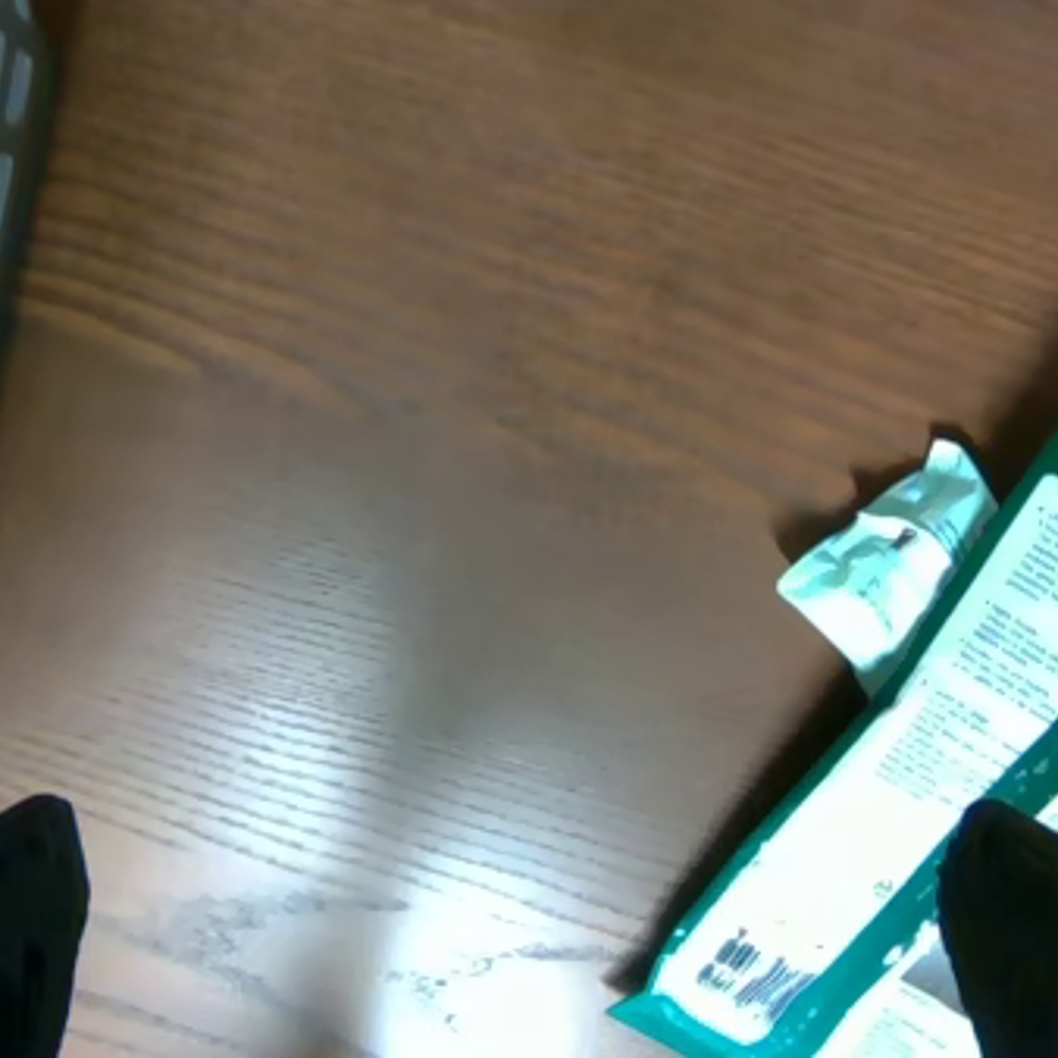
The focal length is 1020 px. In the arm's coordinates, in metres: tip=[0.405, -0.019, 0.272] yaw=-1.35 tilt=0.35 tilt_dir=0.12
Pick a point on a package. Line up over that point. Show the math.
Package: pixel (862, 586)
Going straight down, the gripper lands at: (470, 502)
Gap right in the picture ~ 0.137 m
Gap up in the picture ~ -0.026 m
Picture right, in the arm's axes = (cos(yaw), sin(yaw)) = (cos(-1.35), sin(-1.35)) = (0.219, -0.976)
Picture up, in the arm's axes = (-sin(yaw), cos(yaw)) = (0.976, 0.219)
Move = gap right * picture right + gap up * picture up = 0.137 * (0.219, -0.976) + (-0.026) * (0.976, 0.219) = (0.005, -0.139) m
Target = tip + move = (0.405, -0.019) + (0.005, -0.139) = (0.410, -0.158) m
Distance to move = sqrt(0.005**2 + (-0.139)**2) = 0.139 m
Lined up before moving (within 0.02 m)? 0.139 >= 0.02, so no
